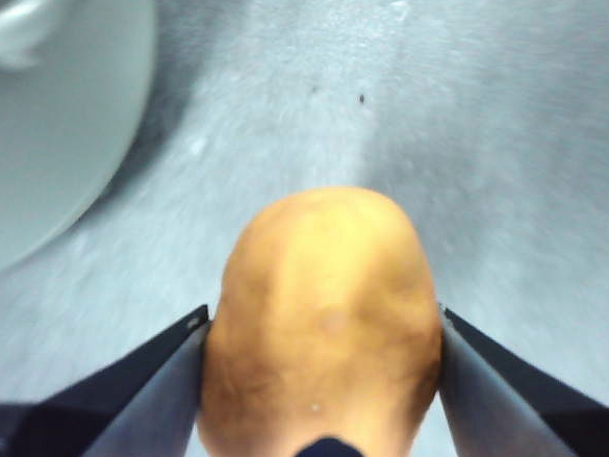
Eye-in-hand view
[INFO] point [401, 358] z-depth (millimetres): 101
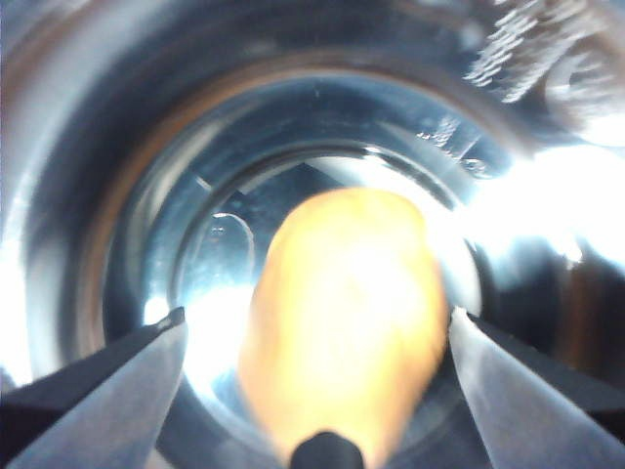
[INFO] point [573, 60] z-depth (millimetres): 118
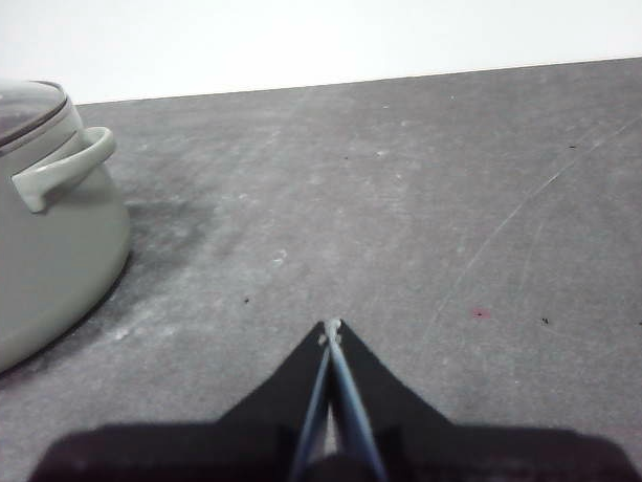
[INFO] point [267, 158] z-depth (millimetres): 549
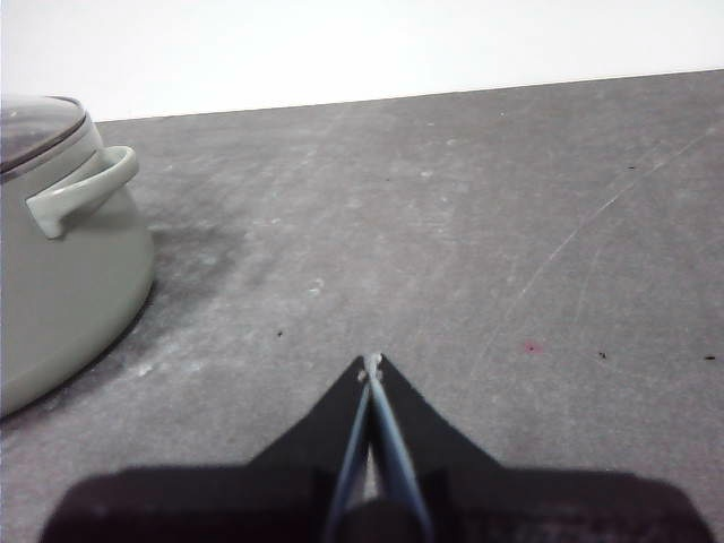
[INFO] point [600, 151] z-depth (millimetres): 501
